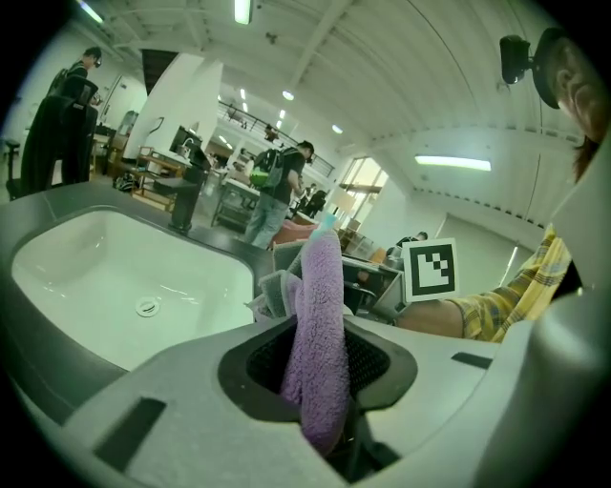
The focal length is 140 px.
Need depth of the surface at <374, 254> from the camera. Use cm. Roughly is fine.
411
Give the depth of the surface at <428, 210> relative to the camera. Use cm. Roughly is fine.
310
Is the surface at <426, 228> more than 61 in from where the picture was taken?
Yep
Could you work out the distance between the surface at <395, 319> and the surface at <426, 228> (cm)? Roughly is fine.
408
